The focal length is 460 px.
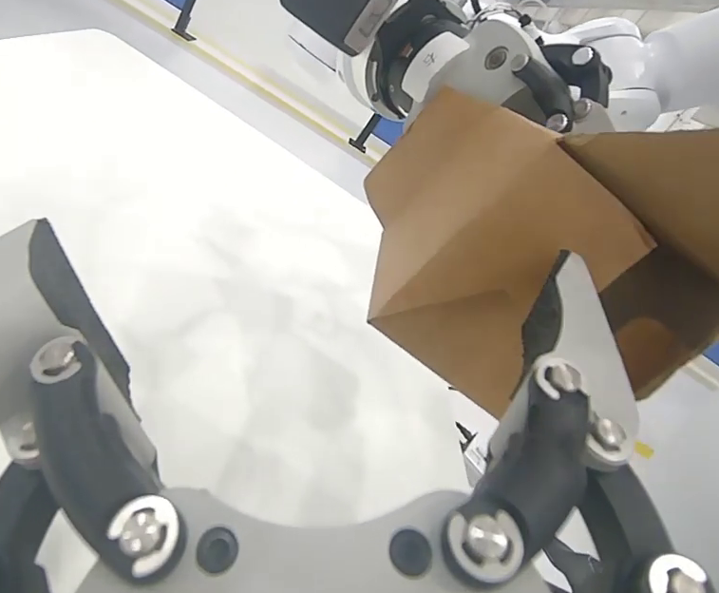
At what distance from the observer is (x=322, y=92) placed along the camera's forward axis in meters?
3.000

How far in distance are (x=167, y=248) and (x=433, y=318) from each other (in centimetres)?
29.3

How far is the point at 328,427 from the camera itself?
35.3 cm

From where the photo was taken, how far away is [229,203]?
47.9 cm

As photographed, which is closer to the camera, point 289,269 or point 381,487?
point 381,487

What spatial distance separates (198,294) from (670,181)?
32.1 centimetres

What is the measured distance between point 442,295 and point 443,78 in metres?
0.129

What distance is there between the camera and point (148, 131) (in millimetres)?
474

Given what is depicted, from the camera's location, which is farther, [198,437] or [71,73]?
[71,73]

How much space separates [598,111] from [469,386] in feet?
0.382

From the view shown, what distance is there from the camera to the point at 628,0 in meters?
5.527

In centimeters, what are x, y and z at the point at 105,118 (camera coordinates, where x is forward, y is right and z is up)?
(44.0, -27.0, 18.8)

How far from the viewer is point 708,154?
95mm

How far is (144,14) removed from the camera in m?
2.647

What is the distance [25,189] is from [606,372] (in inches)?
15.00

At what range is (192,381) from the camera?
0.985ft

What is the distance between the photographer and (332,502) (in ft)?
1.018

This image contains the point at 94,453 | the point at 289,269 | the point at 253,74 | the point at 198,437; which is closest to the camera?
the point at 94,453

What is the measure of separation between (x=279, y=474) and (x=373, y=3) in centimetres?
26.7

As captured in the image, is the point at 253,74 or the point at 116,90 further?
the point at 253,74

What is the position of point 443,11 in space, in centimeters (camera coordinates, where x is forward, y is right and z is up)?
(23.0, 4.6, 15.3)

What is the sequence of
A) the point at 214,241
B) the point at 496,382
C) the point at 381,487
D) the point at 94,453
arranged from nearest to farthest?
1. the point at 94,453
2. the point at 496,382
3. the point at 381,487
4. the point at 214,241

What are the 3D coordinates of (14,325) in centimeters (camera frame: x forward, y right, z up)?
(7.9, -6.4, -0.6)
